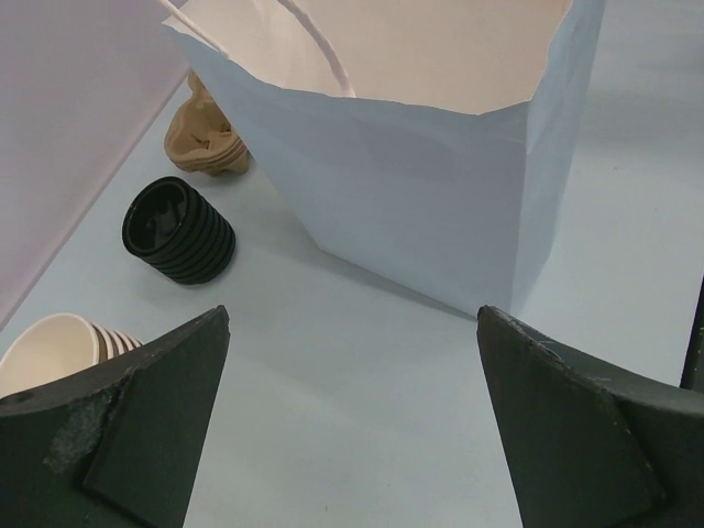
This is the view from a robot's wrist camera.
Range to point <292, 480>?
Close to 37.1 centimetres.
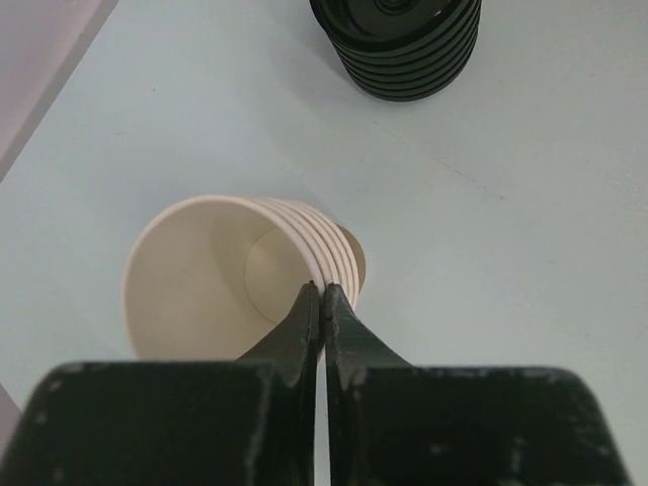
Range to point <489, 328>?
Close to 26.7 centimetres.
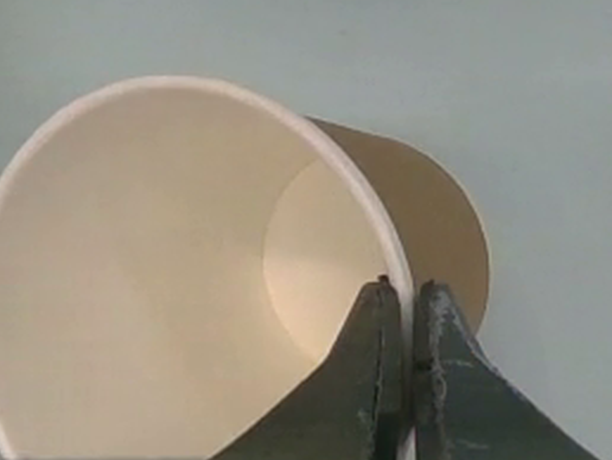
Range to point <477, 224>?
Close to 30.5 centimetres.
